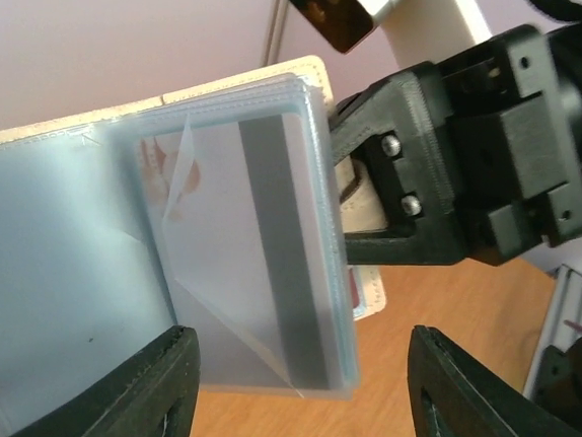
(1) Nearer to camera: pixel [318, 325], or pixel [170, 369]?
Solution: pixel [170, 369]
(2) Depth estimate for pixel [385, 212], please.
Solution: approx. 5.7 inches
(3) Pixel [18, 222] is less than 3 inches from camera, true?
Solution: nope
